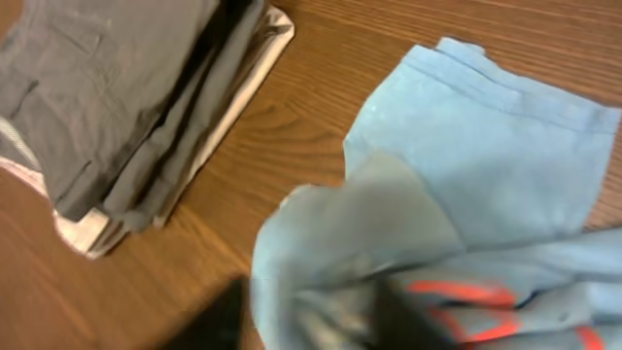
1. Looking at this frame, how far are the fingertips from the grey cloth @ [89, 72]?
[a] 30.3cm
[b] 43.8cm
[a] 30.3cm
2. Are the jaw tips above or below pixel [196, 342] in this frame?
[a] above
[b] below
[a] above
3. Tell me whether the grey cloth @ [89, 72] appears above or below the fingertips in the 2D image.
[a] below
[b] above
[b] above
